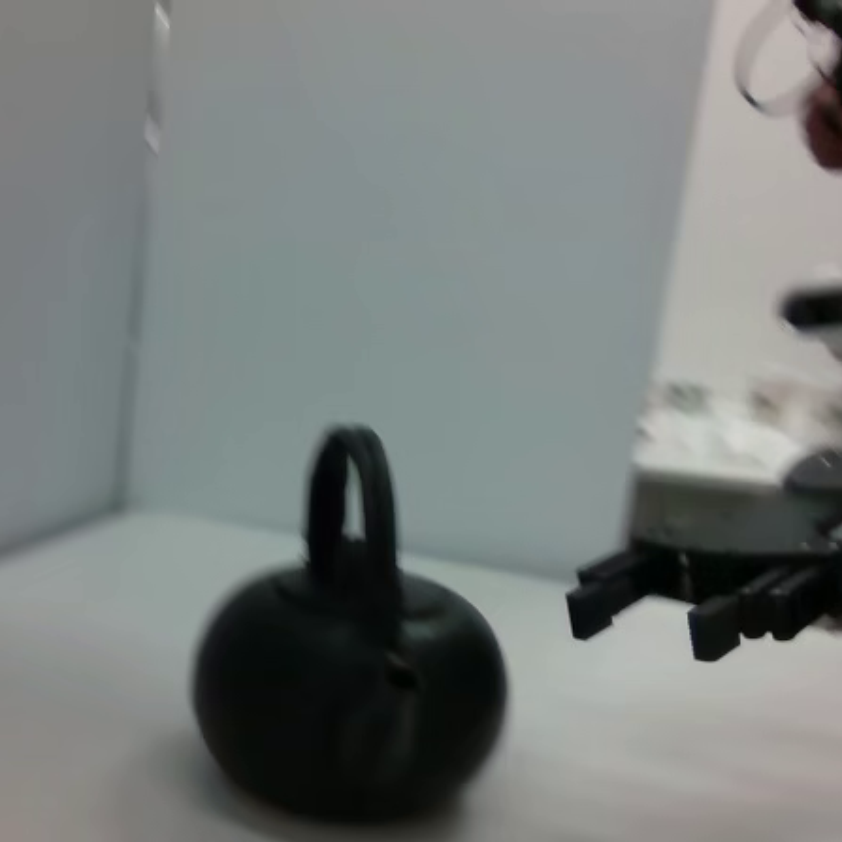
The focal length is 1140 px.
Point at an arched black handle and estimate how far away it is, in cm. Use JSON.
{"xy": [349, 443], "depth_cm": 44.7}
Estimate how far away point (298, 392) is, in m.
0.918
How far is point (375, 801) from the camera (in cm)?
43.5
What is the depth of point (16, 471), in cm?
80.1
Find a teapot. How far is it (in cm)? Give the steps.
Location: (349, 679)
Edges: (256, 578), (499, 730)
Span in pixels = sqrt((499 - 256)^2 + (730 - 578)^2) = 287 px
True span ≈ 11.3 cm
Distance = focal length * true span / span in pixels = 1140 * 11.3 / 287 = 44.9 cm
